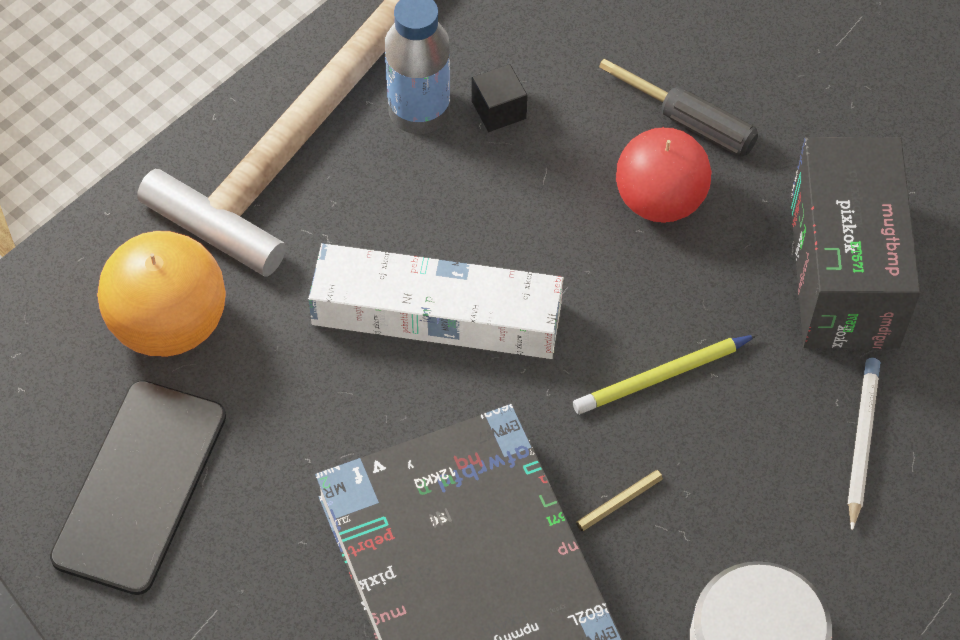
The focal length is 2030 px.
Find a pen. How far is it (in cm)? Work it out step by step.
Position in the image: (659, 374)
Edges: (574, 408), (757, 334)
Size in pixels = √((757 − 574)² + (408 − 334)²) = 197 px
True size ≈ 13.9 cm
Depth = focal length × true size ÷ size in pixels = 2030 × 13.9 ÷ 197 = 143.2 cm
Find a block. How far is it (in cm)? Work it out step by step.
Position in the image: (499, 98)
Edges: (489, 71), (508, 124)
Size in pixels = √((508 − 489)² + (124 − 71)²) = 56 px
True size ≈ 4.0 cm
Depth = focal length × true size ÷ size in pixels = 2030 × 4.0 ÷ 56 = 145.0 cm
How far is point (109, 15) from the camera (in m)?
2.691
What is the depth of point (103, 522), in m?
1.304
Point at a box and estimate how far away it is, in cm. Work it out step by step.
Position in the image: (436, 301)
Edges: (312, 283), (558, 318)
Size in pixels = √((558 − 312)² + (318 − 283)²) = 248 px
True size ≈ 16.7 cm
Depth = focal length × true size ÷ size in pixels = 2030 × 16.7 ÷ 248 = 136.7 cm
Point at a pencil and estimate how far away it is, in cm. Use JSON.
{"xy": [863, 438], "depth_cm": 133.7}
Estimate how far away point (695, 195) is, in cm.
139.5
